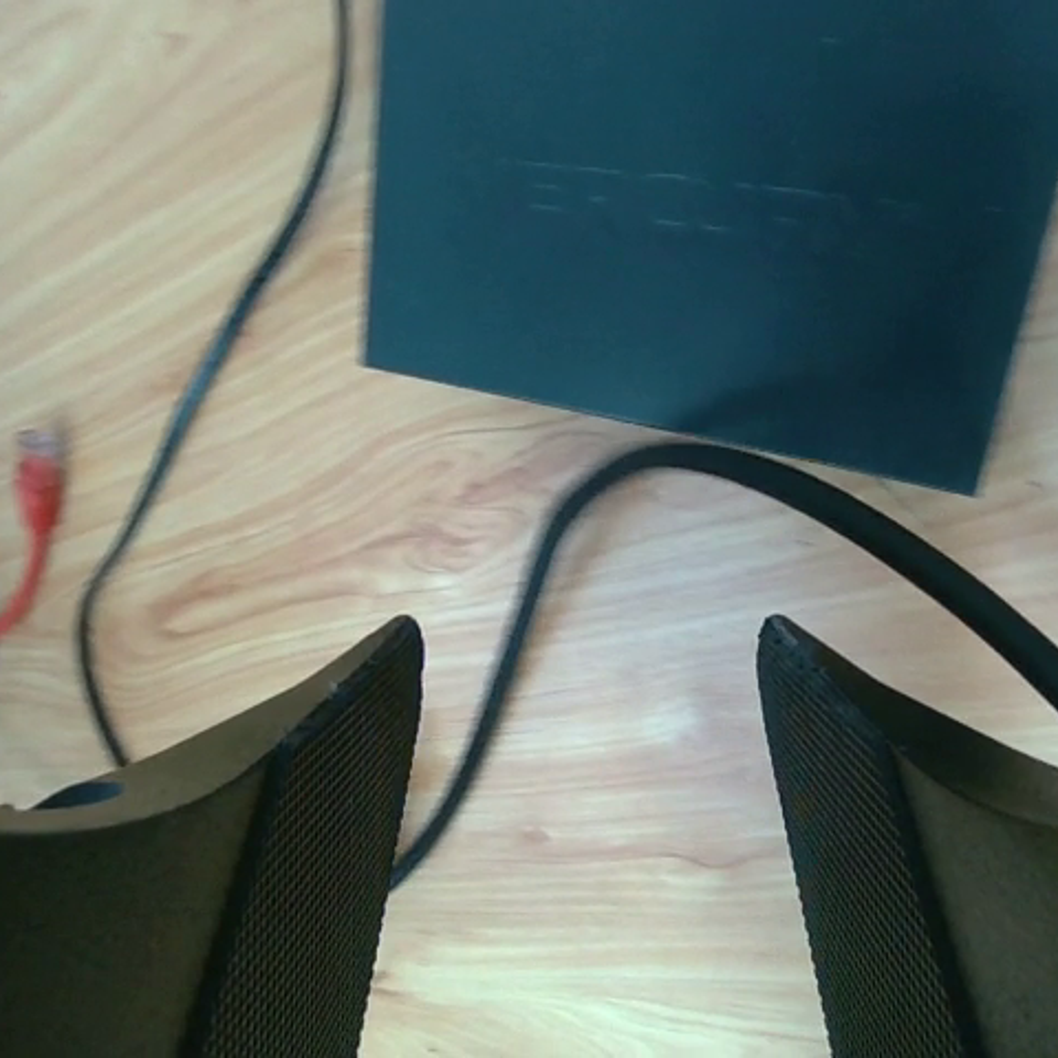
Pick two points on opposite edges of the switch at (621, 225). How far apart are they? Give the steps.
Physical size ≈ 15.4 cm
Opposite edges: (373, 213), (1042, 247)
Size in pixels = √((1042 − 373)² + (247 − 213)²) = 670 px
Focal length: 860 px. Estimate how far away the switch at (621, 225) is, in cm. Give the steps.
Depth = focal length × physical size / size in pixels = 860 × 15.4 / 670 = 19.8 cm
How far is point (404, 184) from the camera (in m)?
0.211
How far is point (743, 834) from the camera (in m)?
0.246
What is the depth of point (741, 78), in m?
0.174
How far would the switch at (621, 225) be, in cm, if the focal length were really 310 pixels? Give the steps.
Depth = focal length × physical size / size in pixels = 310 × 15.4 / 670 = 7.1 cm
